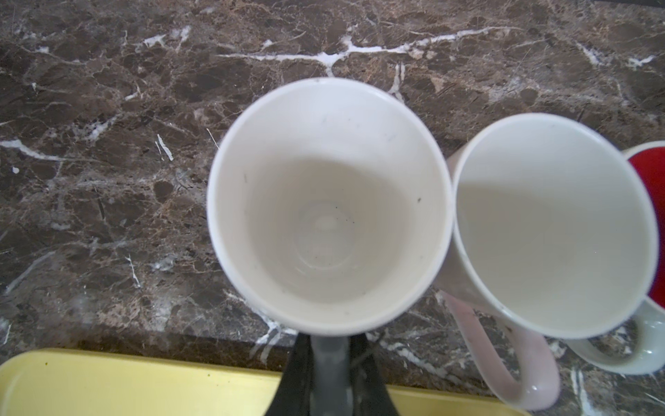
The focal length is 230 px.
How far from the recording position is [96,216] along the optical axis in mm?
186

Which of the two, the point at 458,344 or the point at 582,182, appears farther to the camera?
the point at 458,344

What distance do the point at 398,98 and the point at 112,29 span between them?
27.2 cm

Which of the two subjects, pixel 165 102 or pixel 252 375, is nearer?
pixel 252 375

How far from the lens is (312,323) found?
6.9 centimetres

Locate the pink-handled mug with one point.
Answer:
(551, 223)

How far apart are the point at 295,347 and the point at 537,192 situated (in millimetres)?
137

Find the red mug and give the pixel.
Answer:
[648,162]

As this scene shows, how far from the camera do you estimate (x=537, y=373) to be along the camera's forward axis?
9.2 centimetres

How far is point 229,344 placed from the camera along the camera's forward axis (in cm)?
17.2

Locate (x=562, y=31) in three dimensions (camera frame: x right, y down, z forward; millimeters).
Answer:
(228, -162, 229)

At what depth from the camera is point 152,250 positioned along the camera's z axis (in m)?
0.182

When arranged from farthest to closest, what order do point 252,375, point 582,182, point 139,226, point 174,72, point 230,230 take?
point 174,72 → point 139,226 → point 252,375 → point 582,182 → point 230,230

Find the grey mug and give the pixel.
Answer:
(327, 216)

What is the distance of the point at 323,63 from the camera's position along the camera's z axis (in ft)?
0.706

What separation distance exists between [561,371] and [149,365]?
301 mm

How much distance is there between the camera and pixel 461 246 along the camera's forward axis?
0.283 feet

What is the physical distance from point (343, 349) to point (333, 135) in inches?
3.09

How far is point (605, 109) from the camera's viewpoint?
215 millimetres

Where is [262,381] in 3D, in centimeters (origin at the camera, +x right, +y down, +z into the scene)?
(-4.9, 11.6, 16.4)
